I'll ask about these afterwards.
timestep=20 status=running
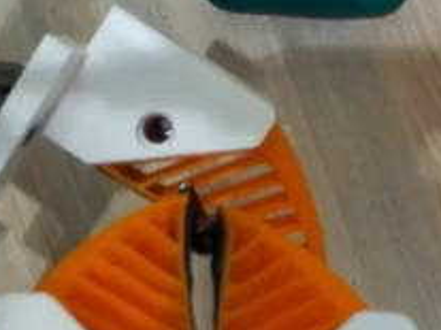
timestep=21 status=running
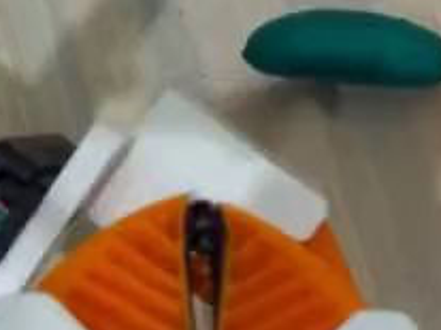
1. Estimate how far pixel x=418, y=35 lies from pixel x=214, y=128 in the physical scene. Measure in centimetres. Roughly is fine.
16
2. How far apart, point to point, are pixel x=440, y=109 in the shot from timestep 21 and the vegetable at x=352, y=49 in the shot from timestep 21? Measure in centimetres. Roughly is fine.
6
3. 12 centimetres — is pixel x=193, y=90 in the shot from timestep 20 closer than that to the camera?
no
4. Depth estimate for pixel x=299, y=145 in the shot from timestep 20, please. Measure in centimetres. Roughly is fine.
39
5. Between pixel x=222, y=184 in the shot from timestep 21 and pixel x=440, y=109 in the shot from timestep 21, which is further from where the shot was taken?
pixel x=440, y=109 in the shot from timestep 21
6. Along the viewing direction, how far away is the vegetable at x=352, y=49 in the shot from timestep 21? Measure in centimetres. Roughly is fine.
34
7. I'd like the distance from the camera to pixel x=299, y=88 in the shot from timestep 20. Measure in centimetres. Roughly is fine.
38
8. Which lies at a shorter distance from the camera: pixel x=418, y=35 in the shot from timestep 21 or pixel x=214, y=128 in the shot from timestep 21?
pixel x=214, y=128 in the shot from timestep 21
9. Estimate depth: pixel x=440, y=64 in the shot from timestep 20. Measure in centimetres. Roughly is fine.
37
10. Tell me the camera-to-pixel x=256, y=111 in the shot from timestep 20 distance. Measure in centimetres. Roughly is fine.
21
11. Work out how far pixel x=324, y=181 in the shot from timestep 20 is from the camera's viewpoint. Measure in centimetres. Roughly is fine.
39
